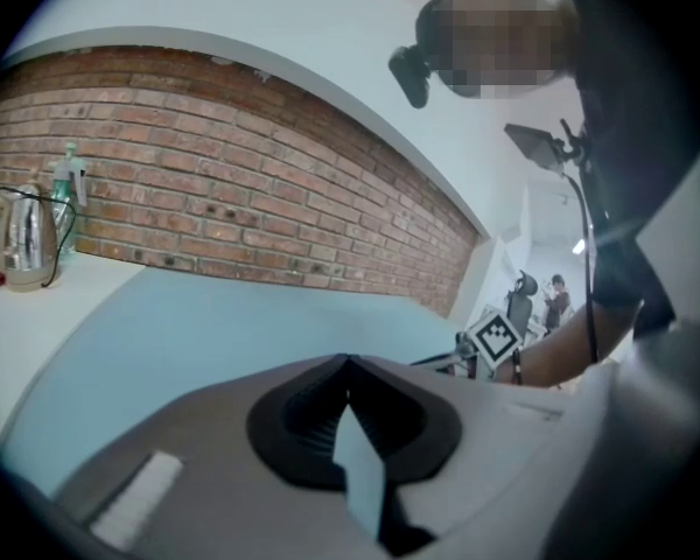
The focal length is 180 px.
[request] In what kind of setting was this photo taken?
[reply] An indoor room
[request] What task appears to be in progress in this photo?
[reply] Operating a gripper near a table
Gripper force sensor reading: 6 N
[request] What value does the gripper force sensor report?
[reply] 6 N
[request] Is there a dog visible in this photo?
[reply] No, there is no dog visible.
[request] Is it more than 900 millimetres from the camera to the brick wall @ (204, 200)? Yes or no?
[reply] No
